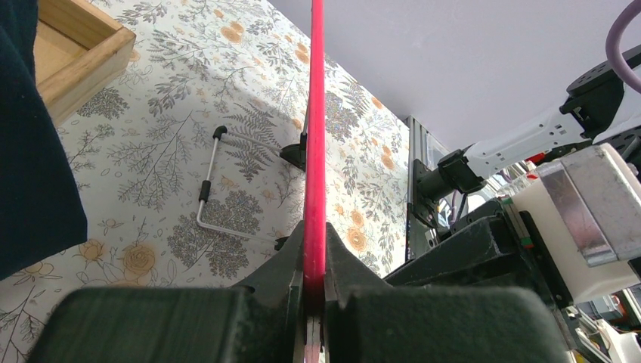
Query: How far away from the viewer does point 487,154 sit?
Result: Around 584 millimeters.
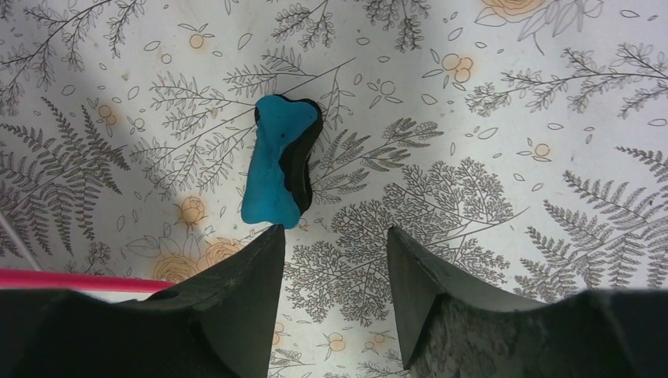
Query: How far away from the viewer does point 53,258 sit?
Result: Around 250 millimeters.
